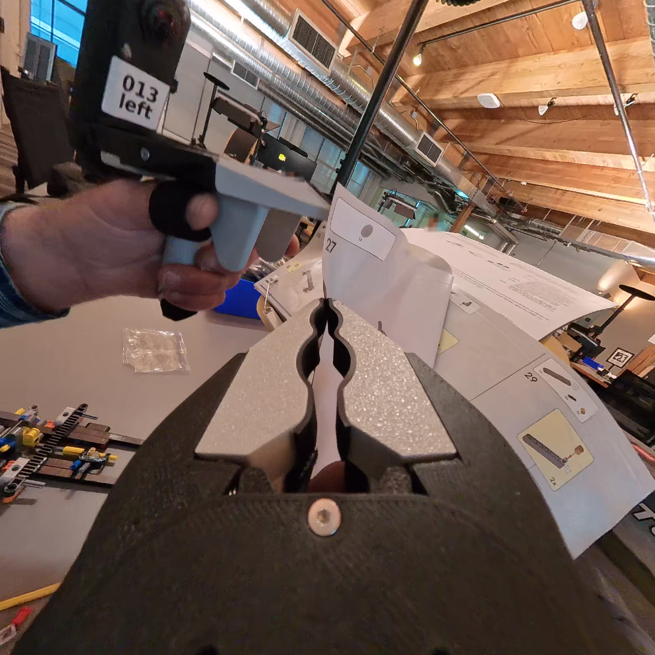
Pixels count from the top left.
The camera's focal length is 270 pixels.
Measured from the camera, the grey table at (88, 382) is 0.360 metres away.
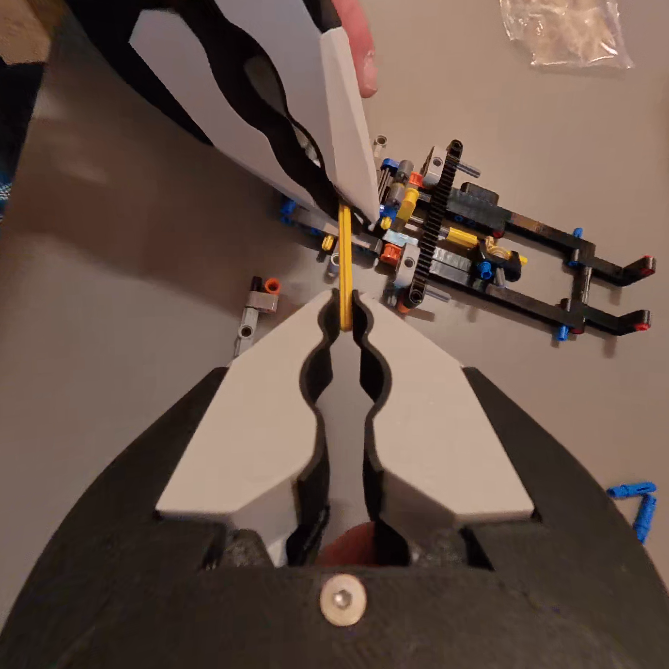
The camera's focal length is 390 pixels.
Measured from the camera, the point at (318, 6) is 0.109 metres away.
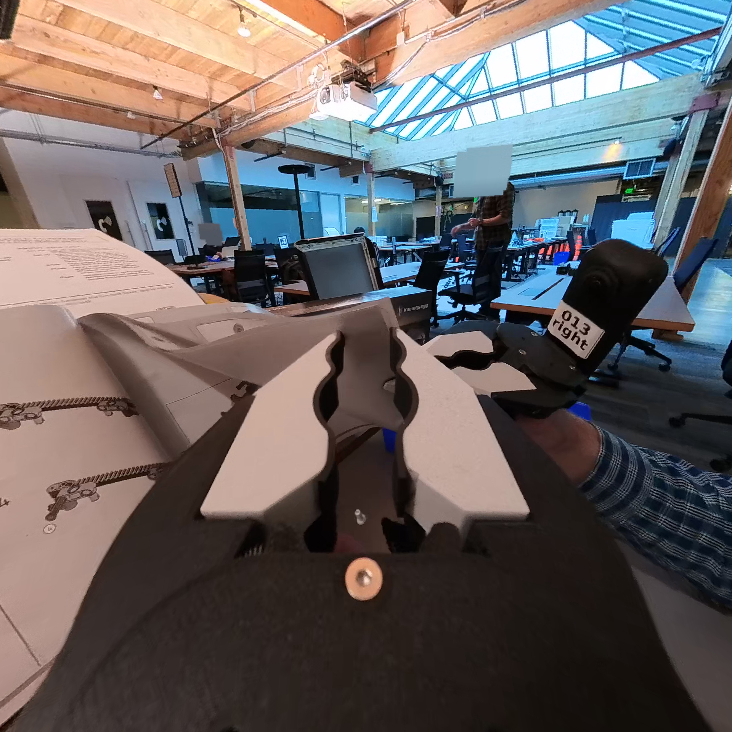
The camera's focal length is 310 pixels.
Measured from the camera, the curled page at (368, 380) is 0.163 metres away.
